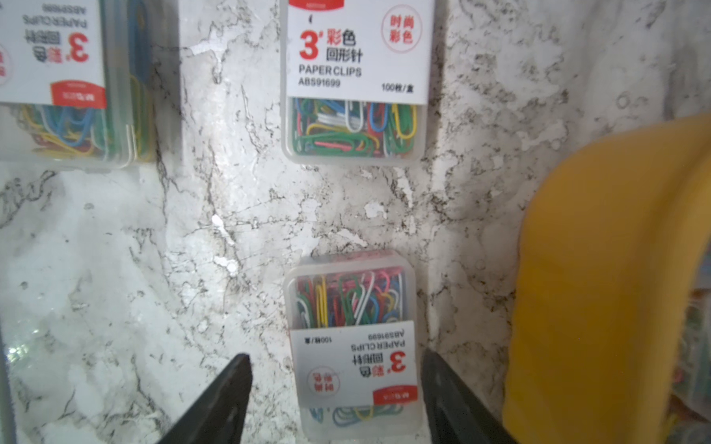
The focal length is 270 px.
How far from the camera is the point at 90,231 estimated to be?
11.4cm

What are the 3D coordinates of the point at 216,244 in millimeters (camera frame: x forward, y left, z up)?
(119, 66, -10)

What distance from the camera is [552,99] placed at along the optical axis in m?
0.121

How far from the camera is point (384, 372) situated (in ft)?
0.361

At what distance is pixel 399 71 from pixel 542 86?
72 mm

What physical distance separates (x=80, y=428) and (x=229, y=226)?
5.11 inches

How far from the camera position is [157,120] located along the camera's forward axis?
11.0 centimetres

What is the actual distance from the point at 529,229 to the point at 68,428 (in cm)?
24.2

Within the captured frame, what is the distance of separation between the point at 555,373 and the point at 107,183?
193mm

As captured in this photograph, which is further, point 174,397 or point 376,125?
point 174,397

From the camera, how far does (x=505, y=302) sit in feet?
0.435

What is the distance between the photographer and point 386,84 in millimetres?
90

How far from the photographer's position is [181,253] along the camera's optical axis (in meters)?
0.119

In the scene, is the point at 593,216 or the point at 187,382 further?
the point at 187,382

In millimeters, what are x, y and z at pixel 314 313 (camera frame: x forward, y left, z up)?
(105, 17, -34)

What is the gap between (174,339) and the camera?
12.4 centimetres

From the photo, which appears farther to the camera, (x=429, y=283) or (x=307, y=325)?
(x=429, y=283)

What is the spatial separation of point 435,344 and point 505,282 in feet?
0.143

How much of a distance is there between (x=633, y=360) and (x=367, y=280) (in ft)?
0.241

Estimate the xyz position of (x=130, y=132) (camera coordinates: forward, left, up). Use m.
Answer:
(0.094, 0.085, 0.032)

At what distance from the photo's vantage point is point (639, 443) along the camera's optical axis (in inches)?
2.71
